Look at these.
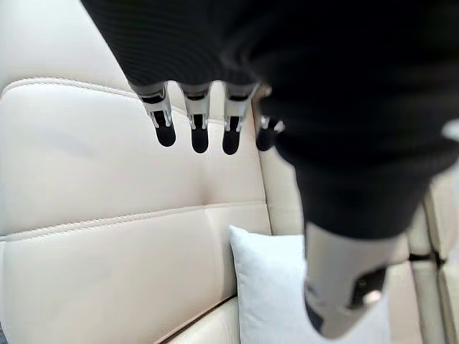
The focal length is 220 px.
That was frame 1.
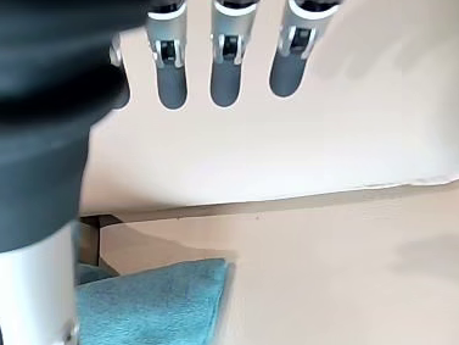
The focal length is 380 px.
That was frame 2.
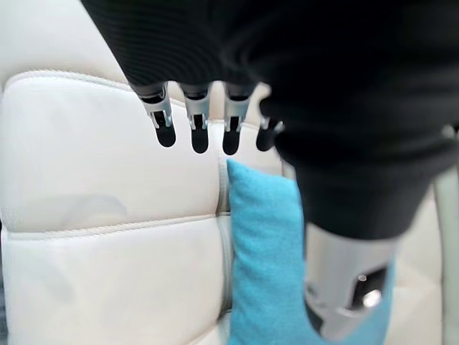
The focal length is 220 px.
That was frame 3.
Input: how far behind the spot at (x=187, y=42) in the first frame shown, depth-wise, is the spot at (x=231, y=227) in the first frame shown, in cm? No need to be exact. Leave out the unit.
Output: 47
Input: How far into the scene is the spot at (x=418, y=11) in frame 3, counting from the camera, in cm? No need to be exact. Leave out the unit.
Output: 4
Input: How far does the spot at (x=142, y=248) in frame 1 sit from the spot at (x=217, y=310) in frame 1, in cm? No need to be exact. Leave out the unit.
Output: 21
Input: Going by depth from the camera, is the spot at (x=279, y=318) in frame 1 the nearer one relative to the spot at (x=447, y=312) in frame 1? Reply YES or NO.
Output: YES
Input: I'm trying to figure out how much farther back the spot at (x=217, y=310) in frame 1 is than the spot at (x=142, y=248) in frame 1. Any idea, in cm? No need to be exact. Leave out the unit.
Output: 9
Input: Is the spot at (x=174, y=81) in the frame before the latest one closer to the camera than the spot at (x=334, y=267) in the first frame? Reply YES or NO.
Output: NO
